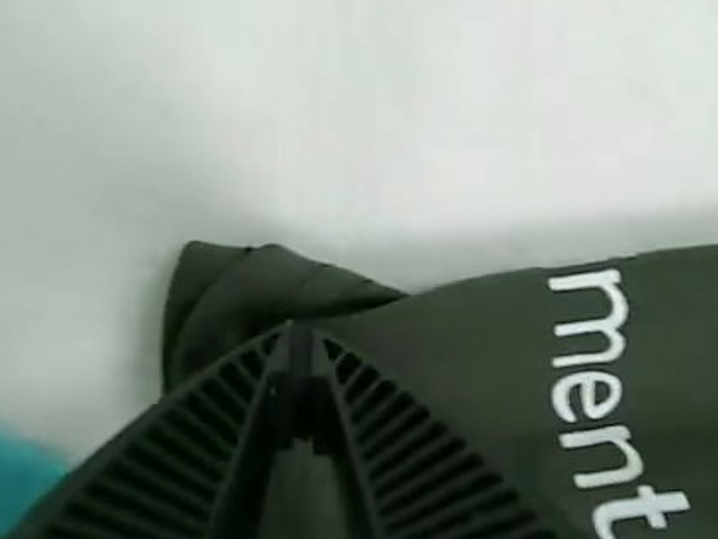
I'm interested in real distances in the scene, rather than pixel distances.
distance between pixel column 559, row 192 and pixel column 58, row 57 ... 10 centimetres
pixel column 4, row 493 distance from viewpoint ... 16 centimetres
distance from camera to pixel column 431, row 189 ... 15 centimetres
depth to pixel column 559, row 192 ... 15 centimetres
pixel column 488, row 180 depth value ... 15 centimetres
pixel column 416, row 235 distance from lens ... 15 centimetres
